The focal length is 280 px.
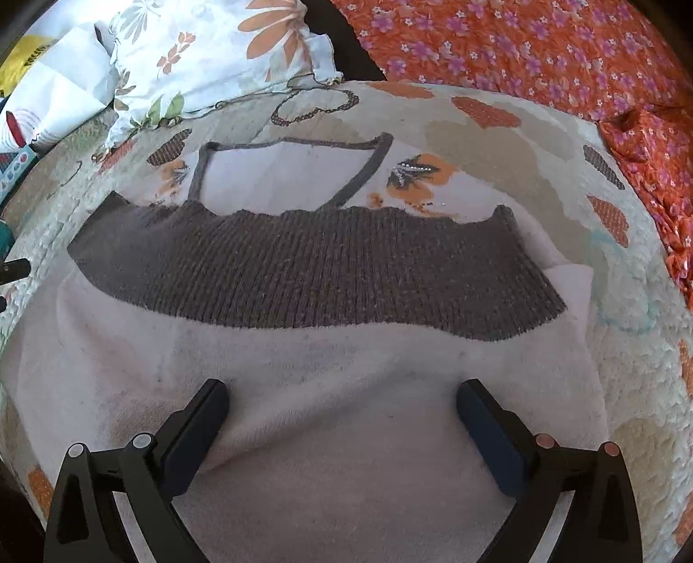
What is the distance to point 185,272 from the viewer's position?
0.425 feet

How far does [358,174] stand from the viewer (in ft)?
0.615

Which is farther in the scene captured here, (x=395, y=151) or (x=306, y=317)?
(x=395, y=151)

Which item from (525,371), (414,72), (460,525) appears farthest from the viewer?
(414,72)

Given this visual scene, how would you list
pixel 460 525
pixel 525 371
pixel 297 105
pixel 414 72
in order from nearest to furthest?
pixel 460 525
pixel 525 371
pixel 297 105
pixel 414 72

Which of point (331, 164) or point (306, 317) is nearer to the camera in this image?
point (306, 317)

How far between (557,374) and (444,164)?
0.165m

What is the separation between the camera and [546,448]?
5.3 cm

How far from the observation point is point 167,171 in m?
0.240

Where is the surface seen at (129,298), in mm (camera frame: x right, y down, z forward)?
(-124, 7, 123)

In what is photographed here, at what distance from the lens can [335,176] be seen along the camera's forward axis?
188 millimetres

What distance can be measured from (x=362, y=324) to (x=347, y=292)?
18 mm

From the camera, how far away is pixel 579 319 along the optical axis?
112mm

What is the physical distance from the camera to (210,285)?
125 millimetres

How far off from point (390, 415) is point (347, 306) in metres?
0.049

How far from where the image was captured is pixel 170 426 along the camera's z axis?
2.61 inches

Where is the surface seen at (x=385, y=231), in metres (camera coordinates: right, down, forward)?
(0.021, -0.027, 0.149)

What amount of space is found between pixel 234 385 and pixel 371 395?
5.5 centimetres

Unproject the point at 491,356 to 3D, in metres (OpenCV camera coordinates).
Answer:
(0.066, 0.033, 0.111)

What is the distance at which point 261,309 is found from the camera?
0.119m

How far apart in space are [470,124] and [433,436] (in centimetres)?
28.4

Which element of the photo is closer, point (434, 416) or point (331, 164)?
point (434, 416)

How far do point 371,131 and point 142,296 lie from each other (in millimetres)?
224
